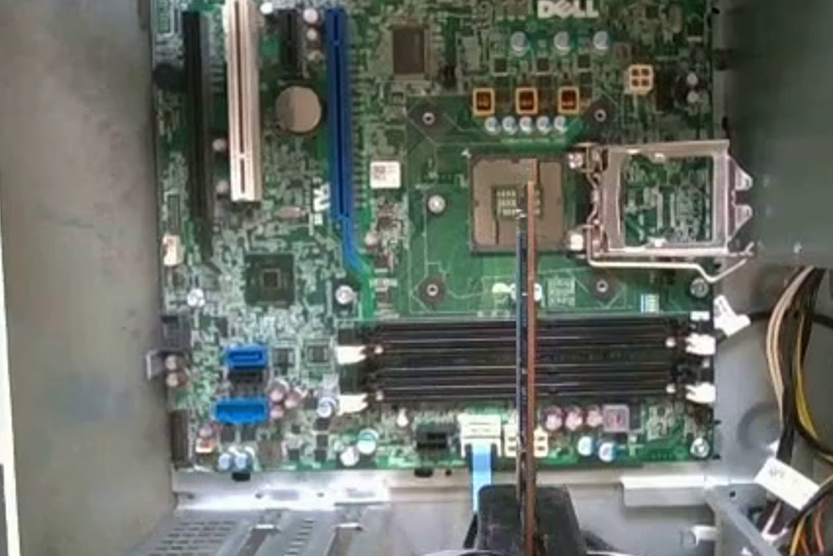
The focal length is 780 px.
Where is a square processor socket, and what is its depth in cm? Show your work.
Pixel: (497, 177)
Endpoints: (472, 204), (564, 204)
Span in pixels = 564 - 472 = 92 px
Physical span ≈ 4.0 cm
Distance = focal length * physical span / span in pixels = 780 * 4.0 / 92 = 33.9 cm
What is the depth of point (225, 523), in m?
0.34
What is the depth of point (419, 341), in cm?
34.1
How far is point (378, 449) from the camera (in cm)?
34.9
